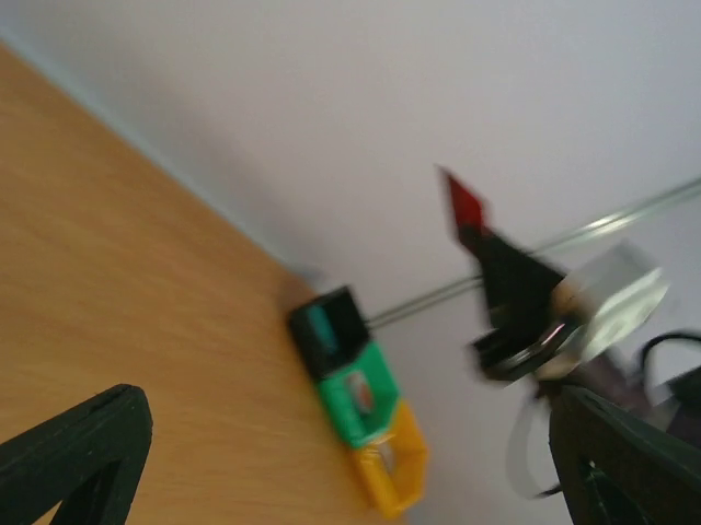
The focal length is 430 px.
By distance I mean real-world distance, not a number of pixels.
pixel 494,147 / pixel 162,28 distance: 19.5 inches.
pixel 656,326/pixel 228,356 closer to camera: Pixel 228,356.
camera-to-pixel 61,399 distance: 12.8 inches.
pixel 107,451 depth from viewpoint: 3.2 inches.
camera range to pixel 162,28: 18.3 inches.
measured depth of pixel 494,147: 27.0 inches.
